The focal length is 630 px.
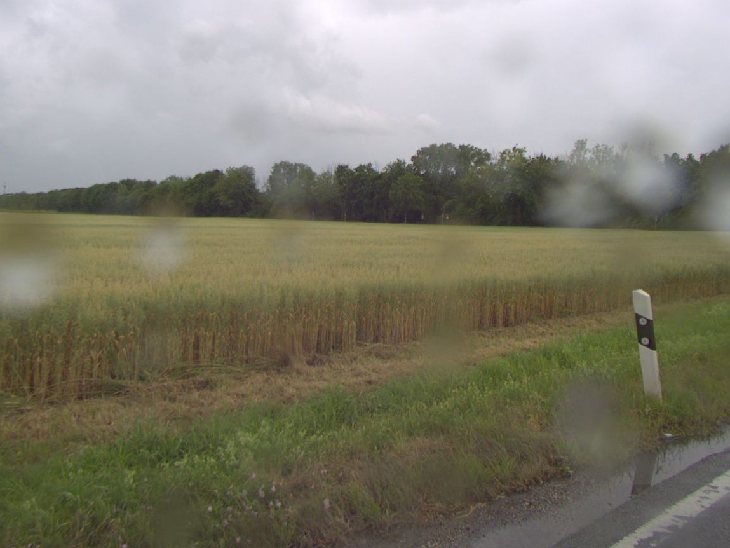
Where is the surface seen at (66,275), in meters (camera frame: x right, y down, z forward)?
(-4.33, 0.03, 8.85)

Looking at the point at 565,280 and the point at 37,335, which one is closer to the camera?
the point at 37,335

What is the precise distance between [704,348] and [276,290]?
5.02m

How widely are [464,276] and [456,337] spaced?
4.32ft

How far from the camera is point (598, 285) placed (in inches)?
551

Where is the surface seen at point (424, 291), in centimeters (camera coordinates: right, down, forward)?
(96, 26, 1039)

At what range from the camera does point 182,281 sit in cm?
839

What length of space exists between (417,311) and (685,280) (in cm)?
994

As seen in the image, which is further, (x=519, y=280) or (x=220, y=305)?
(x=519, y=280)

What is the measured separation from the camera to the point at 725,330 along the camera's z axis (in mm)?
9391

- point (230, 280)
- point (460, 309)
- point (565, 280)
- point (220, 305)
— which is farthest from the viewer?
point (565, 280)

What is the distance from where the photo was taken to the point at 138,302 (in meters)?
7.00

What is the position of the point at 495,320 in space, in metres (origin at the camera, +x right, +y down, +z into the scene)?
(2.37, 0.79, 11.83)

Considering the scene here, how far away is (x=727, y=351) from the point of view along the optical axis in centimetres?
736

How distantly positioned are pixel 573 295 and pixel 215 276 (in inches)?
304

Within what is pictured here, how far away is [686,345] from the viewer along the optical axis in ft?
23.7

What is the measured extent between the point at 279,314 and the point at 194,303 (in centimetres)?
137

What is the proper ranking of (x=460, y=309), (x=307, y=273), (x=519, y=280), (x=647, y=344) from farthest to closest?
(x=519, y=280) → (x=460, y=309) → (x=307, y=273) → (x=647, y=344)

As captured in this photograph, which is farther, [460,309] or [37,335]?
[460,309]

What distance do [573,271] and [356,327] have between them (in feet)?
20.6

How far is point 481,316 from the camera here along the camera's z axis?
455 inches

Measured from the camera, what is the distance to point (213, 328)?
7.66 m

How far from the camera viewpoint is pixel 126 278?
9.12m
